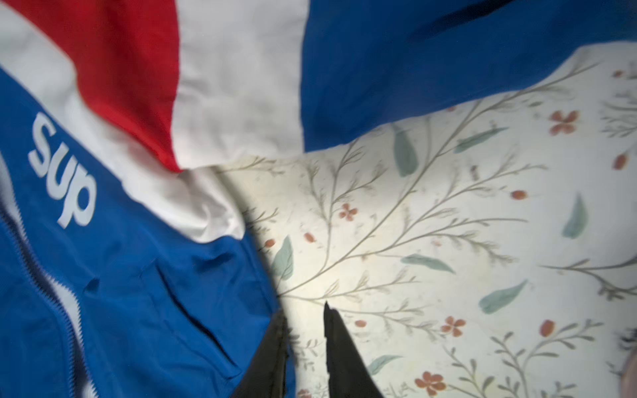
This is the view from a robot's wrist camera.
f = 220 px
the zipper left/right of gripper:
Left
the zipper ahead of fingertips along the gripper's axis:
8 cm
